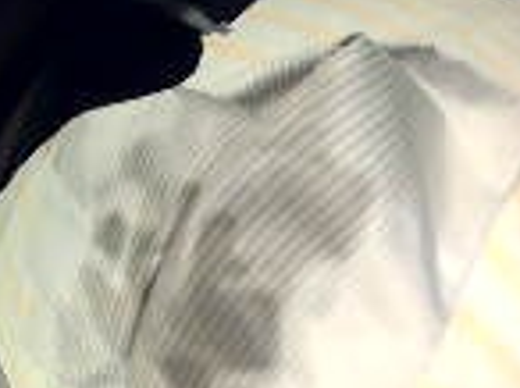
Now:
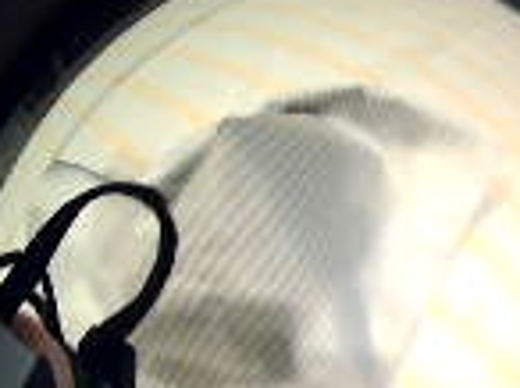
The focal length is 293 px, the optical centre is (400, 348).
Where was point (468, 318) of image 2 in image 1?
[514, 261]
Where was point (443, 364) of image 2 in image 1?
[493, 302]
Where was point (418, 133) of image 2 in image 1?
[471, 93]
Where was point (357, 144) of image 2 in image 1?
[427, 93]
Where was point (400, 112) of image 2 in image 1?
[459, 72]
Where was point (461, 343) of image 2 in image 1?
[508, 283]
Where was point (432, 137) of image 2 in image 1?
[486, 97]
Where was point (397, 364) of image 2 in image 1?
[455, 296]
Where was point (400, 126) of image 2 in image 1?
[456, 85]
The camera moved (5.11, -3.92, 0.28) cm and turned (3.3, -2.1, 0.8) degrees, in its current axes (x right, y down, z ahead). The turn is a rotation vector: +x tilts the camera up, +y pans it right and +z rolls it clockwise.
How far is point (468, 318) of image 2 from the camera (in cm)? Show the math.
Match in image 1: (514, 261)
Lens distortion: too large to triangulate
Depth ≈ 23.1 cm
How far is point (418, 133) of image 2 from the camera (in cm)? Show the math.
Match in image 1: (471, 93)
Lens distortion: too large to triangulate
Depth ≈ 18.7 cm
